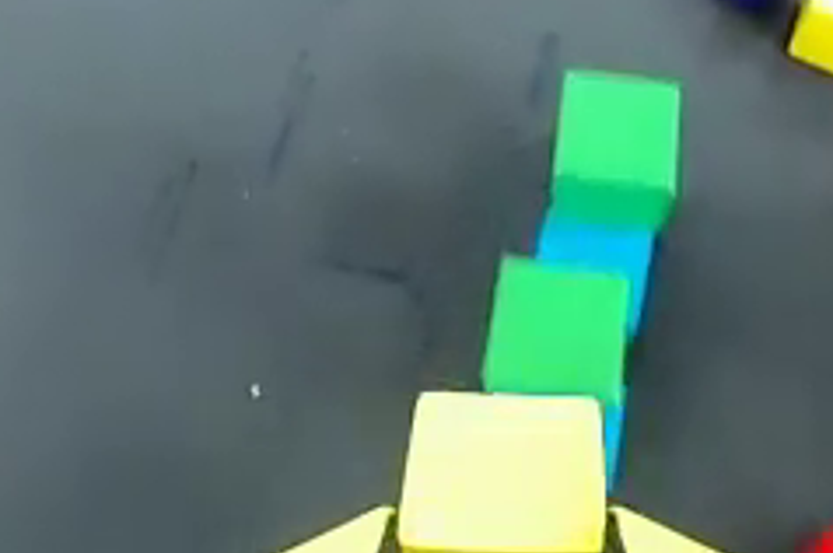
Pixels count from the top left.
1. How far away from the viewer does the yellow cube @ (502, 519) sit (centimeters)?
9.8
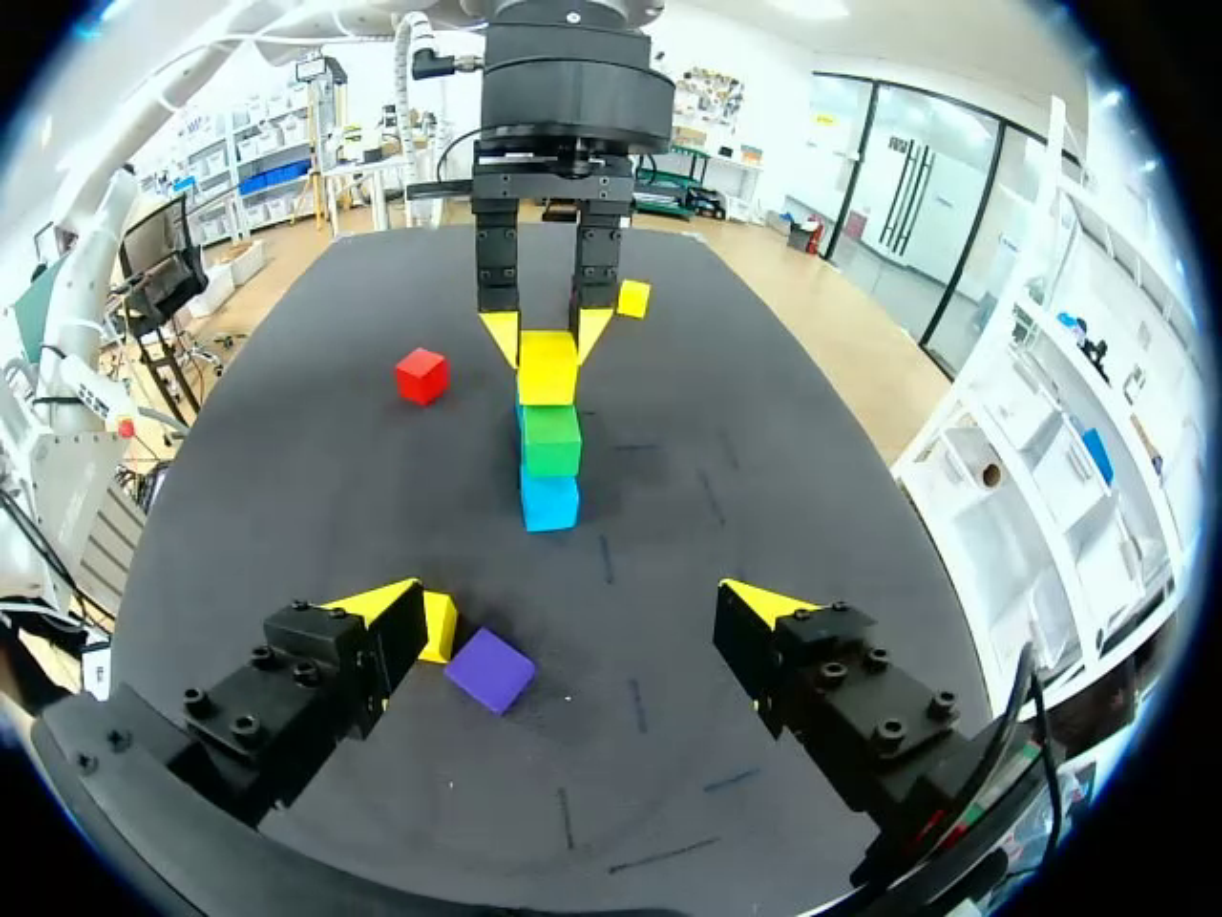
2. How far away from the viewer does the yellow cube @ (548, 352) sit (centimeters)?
21.8
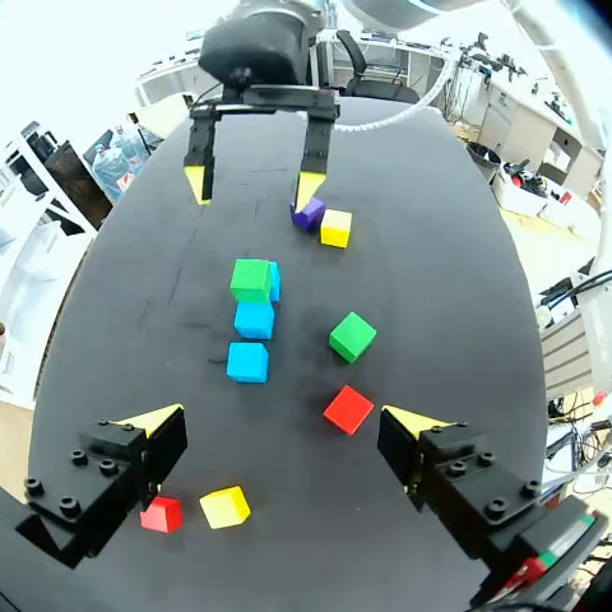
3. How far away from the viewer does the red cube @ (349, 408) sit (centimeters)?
20.1
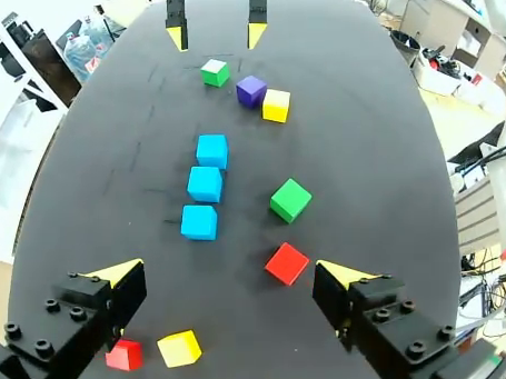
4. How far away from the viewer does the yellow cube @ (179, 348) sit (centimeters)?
17.4
